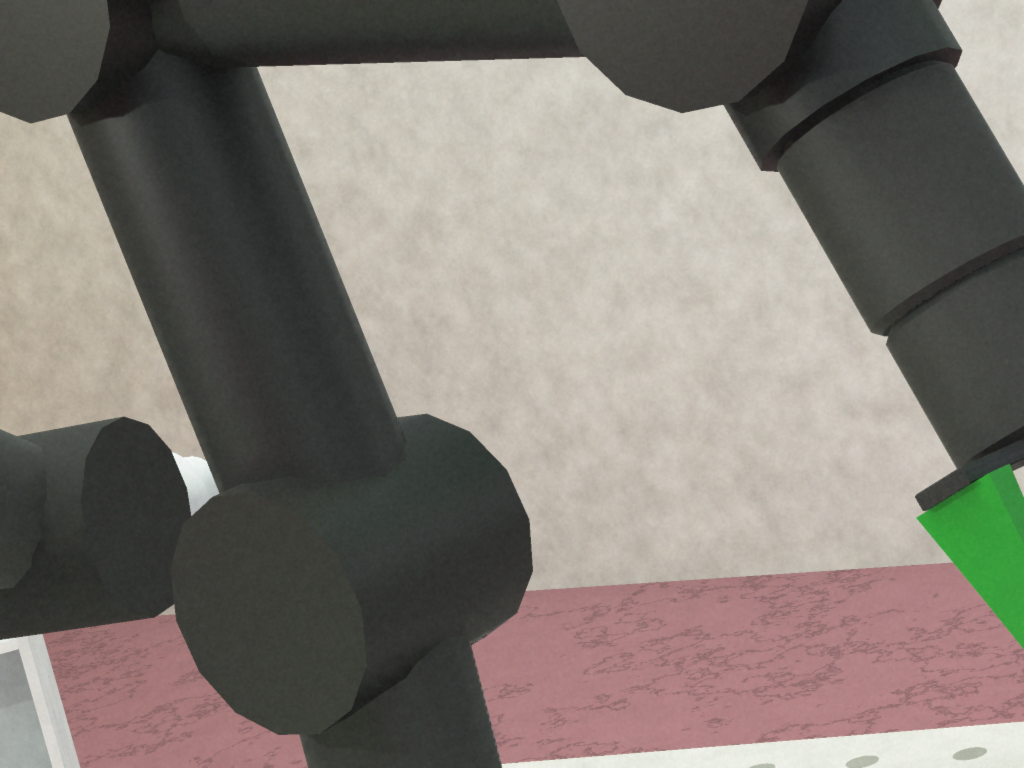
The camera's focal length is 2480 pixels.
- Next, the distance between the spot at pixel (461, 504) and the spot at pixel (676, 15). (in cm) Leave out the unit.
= 25.6
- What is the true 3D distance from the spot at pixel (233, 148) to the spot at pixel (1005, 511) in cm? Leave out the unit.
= 35.6
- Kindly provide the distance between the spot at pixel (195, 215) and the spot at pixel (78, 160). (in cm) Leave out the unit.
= 411.9
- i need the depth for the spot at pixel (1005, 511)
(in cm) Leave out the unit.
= 75.6
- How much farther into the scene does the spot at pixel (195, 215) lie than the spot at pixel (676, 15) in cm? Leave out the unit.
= 14.9
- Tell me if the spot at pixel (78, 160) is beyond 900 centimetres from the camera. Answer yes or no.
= no
